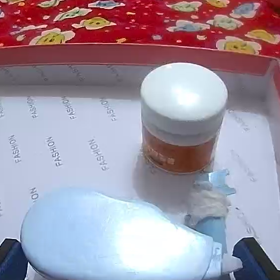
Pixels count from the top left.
Prompt: What's the depth to the white lid at column 183, row 125?
Response: 5.1 inches

Prompt: How far apart, point to point, are the light-blue egg-shaped case at column 112, row 238 and the white lid at column 183, row 125?
Response: 2.2 inches

Prompt: Could you estimate how much farther the spot at pixel column 184, row 163 is from the camera than the small blue toy at column 213, row 209?
Response: 1.0 inches

Prompt: Now determine: the spot at pixel column 209, row 269 or the spot at pixel column 96, row 165, which is farther from the camera?
Response: The spot at pixel column 96, row 165

Prompt: At what distance from the camera does the light-blue egg-shaped case at column 112, row 238 appear?
Response: 4.1 inches

